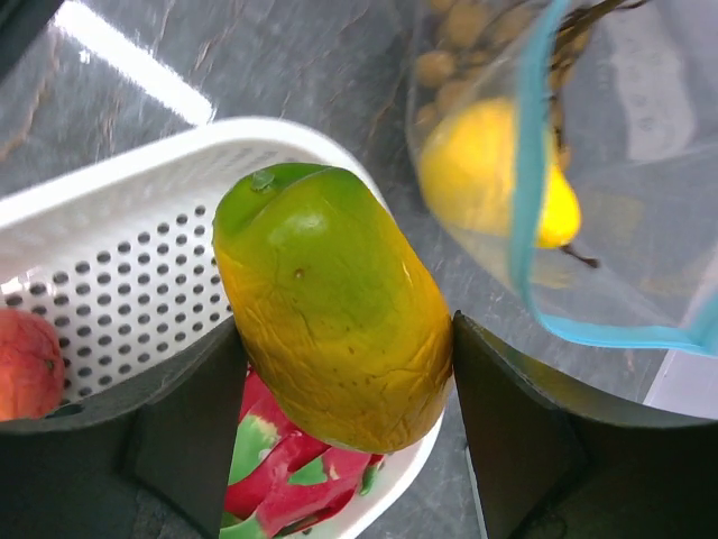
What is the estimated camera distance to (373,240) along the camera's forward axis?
0.370 ft

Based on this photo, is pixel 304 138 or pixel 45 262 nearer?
pixel 304 138

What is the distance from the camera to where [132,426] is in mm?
72

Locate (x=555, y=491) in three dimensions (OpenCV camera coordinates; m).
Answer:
(0.034, 0.038, 0.074)

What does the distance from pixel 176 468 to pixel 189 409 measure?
0.012 metres

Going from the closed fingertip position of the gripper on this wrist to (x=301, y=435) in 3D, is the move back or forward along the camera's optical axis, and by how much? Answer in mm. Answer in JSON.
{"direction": "forward", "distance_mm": 73}

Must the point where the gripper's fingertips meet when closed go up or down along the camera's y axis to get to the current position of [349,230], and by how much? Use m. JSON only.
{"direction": "up", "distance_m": 0.031}

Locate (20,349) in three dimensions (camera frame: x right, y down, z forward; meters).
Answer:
(-0.149, 0.035, 0.193)

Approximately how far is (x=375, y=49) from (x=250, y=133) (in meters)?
0.164

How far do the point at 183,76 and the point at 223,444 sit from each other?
8.76 inches

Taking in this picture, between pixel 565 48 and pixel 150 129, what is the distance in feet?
0.758

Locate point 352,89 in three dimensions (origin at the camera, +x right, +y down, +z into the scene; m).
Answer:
(-0.003, -0.128, 0.309)

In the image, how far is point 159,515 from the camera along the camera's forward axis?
8.1 cm

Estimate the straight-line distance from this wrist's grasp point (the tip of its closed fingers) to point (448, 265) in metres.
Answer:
0.241

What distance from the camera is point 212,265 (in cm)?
27.7

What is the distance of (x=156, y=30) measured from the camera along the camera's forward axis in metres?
0.247

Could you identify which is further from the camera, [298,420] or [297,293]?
[298,420]

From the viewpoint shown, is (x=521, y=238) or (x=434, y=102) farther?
(x=434, y=102)

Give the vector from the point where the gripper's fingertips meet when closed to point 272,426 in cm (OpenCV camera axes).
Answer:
(-4.1, 5.8, 7.1)

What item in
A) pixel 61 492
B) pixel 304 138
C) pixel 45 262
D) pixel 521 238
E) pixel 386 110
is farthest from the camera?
pixel 386 110

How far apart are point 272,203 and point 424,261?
0.265 m

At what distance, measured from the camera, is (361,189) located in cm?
11.6

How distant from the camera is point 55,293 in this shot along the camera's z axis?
238mm

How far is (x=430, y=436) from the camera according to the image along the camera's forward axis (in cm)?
27.3

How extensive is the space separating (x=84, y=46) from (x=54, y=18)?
0.055 feet

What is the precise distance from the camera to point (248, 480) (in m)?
0.218

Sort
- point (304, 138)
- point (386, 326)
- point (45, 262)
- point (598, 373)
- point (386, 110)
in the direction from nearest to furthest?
point (386, 326) < point (304, 138) < point (45, 262) < point (386, 110) < point (598, 373)
